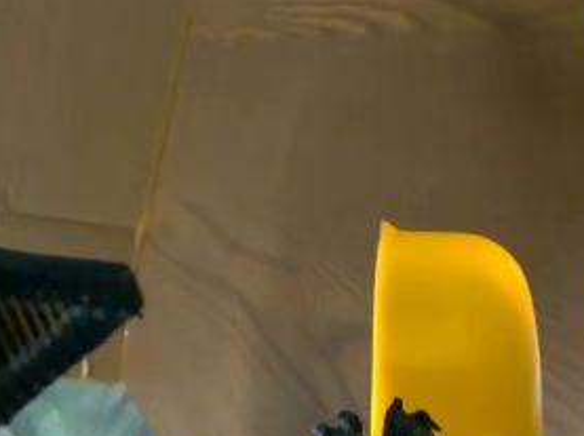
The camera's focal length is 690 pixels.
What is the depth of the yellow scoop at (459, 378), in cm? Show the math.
True span: about 2.8 cm
Edge pixels: (374, 378), (538, 378)
Span in the image = 538 - 374 = 164 px
Depth = focal length * true span / span in the image = 690 * 2.8 / 164 = 11.8 cm
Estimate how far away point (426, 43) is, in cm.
41.9
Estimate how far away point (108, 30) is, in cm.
82.1
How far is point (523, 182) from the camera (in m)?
0.34
